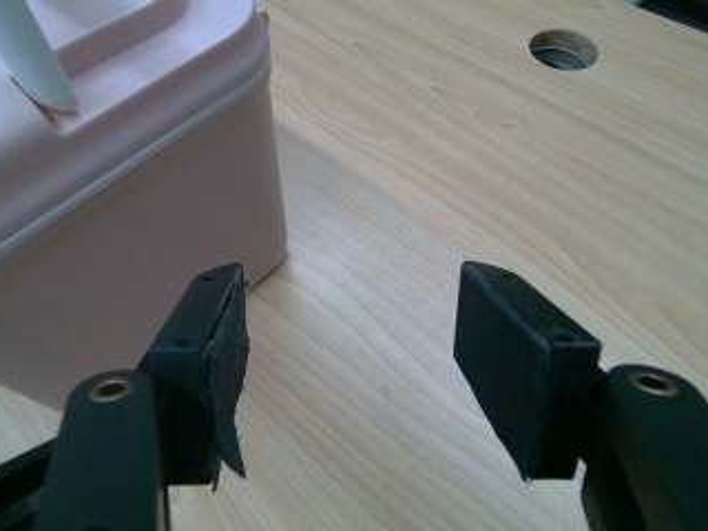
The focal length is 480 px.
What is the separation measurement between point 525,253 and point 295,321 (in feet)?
0.44

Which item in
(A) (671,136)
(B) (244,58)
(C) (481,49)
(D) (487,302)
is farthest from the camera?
(C) (481,49)

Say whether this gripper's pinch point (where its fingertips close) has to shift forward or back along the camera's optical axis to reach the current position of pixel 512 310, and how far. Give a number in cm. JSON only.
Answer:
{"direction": "back", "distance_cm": 2.9}

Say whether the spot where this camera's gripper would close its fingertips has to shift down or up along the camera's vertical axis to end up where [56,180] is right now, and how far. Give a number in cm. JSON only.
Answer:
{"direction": "up", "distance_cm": 3.0}

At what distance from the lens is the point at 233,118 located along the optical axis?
16.4cm

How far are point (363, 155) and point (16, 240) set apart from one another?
22.3cm

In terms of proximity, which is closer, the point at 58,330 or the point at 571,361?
the point at 571,361

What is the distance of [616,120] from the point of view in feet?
1.10

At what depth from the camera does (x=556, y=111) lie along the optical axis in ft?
1.11

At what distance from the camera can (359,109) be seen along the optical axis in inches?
13.28

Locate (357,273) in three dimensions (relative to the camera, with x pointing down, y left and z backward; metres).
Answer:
(0.004, -0.001, -0.270)

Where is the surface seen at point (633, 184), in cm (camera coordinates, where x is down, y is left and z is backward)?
(-4.9, -17.0, -30.8)

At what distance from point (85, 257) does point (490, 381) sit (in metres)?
0.13

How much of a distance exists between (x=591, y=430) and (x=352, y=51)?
0.35m

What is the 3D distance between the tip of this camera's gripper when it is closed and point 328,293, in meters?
0.15

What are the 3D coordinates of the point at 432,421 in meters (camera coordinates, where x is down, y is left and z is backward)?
(0.073, -0.036, -0.230)

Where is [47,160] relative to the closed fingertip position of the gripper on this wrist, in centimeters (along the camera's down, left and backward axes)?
(-3.5, 8.3, -1.1)

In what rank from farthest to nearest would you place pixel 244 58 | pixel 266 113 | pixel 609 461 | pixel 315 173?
pixel 315 173, pixel 266 113, pixel 244 58, pixel 609 461

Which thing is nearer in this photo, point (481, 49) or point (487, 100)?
point (487, 100)

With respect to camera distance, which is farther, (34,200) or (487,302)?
(34,200)

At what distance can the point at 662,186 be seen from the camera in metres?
0.31

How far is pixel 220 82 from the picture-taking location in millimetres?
153

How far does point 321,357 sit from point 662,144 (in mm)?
261

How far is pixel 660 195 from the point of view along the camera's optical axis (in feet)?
0.99

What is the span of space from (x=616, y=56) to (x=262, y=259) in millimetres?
312

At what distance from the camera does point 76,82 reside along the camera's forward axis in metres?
0.13

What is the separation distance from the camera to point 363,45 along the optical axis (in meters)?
0.38
